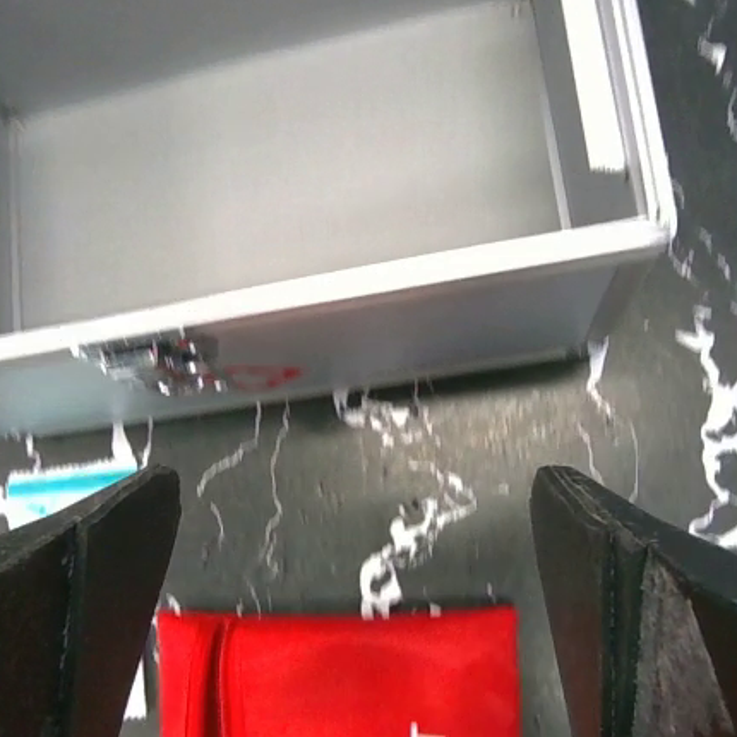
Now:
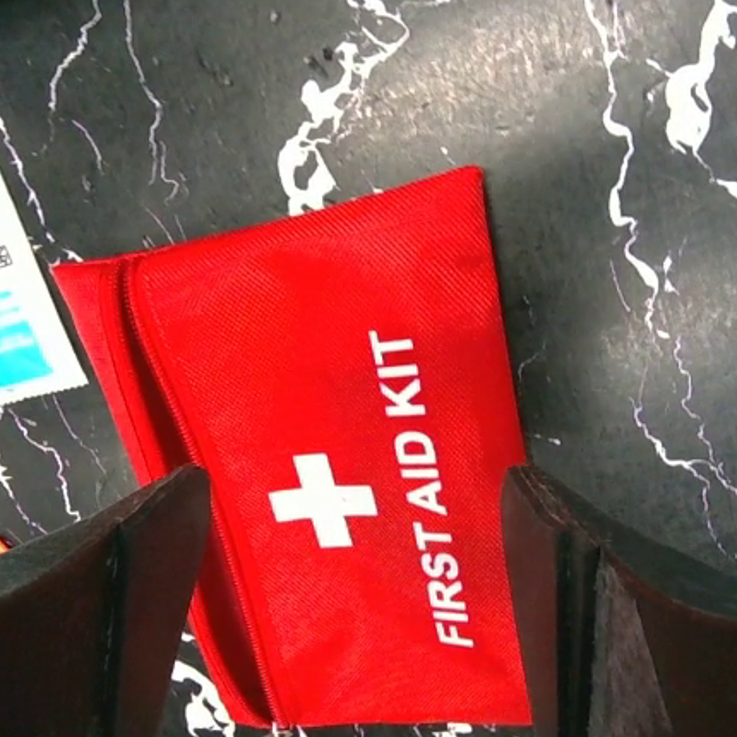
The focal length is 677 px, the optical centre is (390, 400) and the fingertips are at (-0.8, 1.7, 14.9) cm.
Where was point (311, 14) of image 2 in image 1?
[409, 476]
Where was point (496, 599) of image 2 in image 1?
out of view
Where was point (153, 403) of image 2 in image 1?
out of view
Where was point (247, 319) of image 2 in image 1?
[311, 690]
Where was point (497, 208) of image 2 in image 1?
[524, 642]
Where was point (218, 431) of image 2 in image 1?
out of view
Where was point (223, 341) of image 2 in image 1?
[286, 704]
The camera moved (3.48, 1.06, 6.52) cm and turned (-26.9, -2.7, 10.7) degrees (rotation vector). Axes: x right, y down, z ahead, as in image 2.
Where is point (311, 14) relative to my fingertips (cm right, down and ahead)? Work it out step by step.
In image 1: (409, 476)
Lens distortion: small
Without the rotation = (409, 476) rotated by (26.9, 2.7, -10.7) degrees = (427, 140)
Disparity in y = 140 - 14 = 126 px
Pixels from centre = 140 - 400 = -260 px
Depth = (focal length * move down - pixels from centre * move ahead) / disparity = (677 * 1.06 - (-260) * 6.52) / 126 = (717.62 - (-1695.2)) / 126 = 2412.82 / 126 = 19.1 cm
Right of the camera: about -2.3 cm
Down from the camera: about -11.0 cm
From the fingertips = (right, down, depth) - fingertips = (-2.3, -11.0, 19.1) - (-0.8, 1.7, 14.9) = (-1.5, -12.7, 4.2) cm
Between the fingers? no
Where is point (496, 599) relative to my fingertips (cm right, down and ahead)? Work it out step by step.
In image 1: out of view, so can't triangulate
Depth: about 21.9 cm
Right of the camera = (x - centre x) * depth / focal length = (496 - 390) * 21.9 / 677 = 3.4 cm
Down from the camera = (y - centre y) * depth / focal length = (599 - 400) * 21.9 / 677 = 6.4 cm
From the fingertips = (right, down, depth) - fingertips = (3.4, 6.4, 21.9) - (-0.8, 1.7, 14.9) = (4.2, 4.7, 7.0) cm
Between the fingers? no
